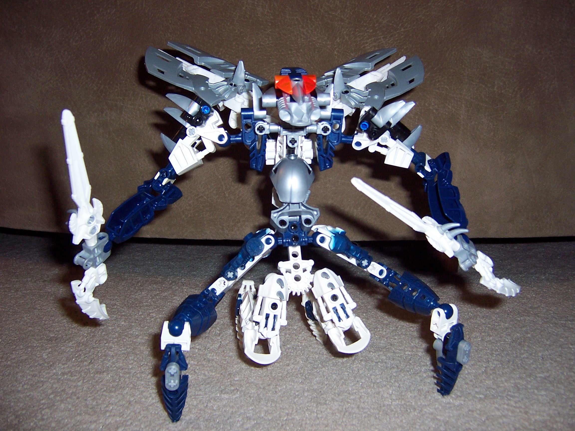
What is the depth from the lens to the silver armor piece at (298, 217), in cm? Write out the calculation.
Edge pixels: (270, 216), (319, 215)
Real size across the view ≈ 3.2 cm
Apparent size = √((319 − 270)² + (216 − 215)²) = 49 px
Focal length ≈ 550 px
Depth = focal length × real size ÷ apparent size = 550 × 3.2 ÷ 49 = 35.9 cm
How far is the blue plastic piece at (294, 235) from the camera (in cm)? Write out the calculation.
Edge pixels: (276, 236), (311, 236)
Real size across the view ≈ 2.3 cm
Apparent size = 311 − 276 = 35 px
Depth = focal length × real size ÷ apparent size = 550 × 2.3 ÷ 35 = 36.1 cm
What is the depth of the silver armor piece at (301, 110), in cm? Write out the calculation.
Edge pixels: (278, 110), (320, 110)
Real size across the view ≈ 2.6 cm
Apparent size = 320 − 278 = 42 px
Depth = focal length × real size ÷ apparent size = 550 × 2.6 ÷ 42 = 34.0 cm
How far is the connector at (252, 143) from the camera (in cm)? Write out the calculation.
Edge pixels: (252, 108), (253, 169)
Real size across the view ≈ 3.8 cm
Apparent size = √((253 − 252)² + (169 − 108)²) = 61 px
Depth = focal length × real size ÷ apparent size = 550 × 3.8 ÷ 61 = 34.3 cm
